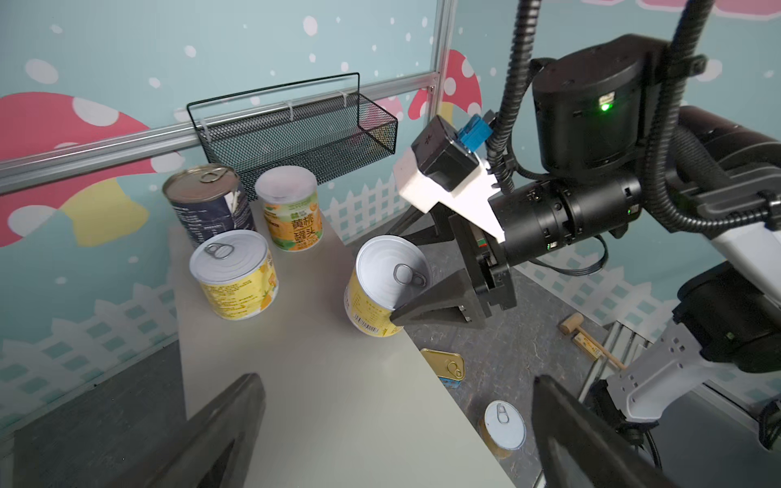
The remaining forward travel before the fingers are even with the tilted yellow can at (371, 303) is 126 millimeters.
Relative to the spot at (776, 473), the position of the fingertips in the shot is higher.
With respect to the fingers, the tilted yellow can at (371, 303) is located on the left.
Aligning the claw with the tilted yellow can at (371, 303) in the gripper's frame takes 19 millimeters to the left and 68 millimeters down.
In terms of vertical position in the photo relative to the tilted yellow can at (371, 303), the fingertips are further down.
